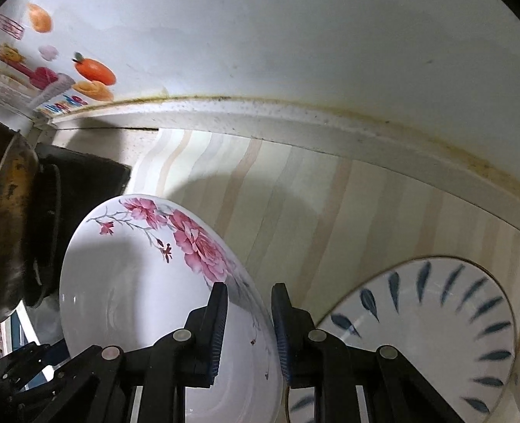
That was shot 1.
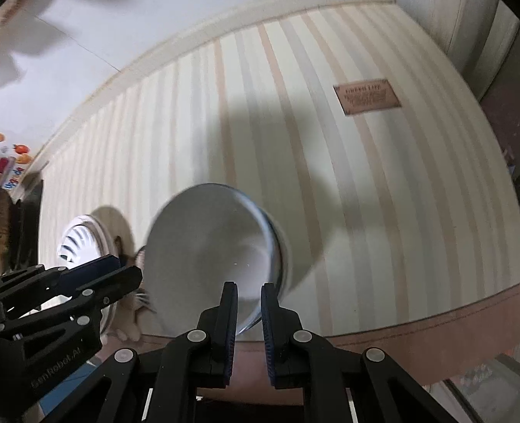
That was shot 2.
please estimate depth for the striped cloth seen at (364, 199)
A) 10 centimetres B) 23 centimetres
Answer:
B)
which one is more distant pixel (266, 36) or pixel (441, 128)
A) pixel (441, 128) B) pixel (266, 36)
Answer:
B)
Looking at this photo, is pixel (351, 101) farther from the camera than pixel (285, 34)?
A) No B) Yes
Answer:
A)
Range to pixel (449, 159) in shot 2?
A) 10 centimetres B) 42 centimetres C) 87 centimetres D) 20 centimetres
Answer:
D)
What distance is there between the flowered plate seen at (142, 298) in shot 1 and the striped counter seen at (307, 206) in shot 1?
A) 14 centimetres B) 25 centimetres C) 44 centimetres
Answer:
A)
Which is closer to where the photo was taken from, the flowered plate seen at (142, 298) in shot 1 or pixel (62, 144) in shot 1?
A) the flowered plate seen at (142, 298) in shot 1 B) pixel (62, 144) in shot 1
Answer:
A)
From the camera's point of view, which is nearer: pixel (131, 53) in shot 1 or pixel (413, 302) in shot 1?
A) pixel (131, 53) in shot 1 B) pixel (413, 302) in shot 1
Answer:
B)
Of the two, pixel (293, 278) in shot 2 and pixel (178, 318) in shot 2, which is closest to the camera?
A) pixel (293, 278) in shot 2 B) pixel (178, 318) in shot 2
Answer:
B)
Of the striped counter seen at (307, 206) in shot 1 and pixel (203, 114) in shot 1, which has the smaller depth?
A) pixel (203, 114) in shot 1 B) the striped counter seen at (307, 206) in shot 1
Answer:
B)
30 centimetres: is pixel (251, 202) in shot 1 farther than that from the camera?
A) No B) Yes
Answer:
A)
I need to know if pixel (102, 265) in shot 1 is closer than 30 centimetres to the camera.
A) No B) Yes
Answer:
B)
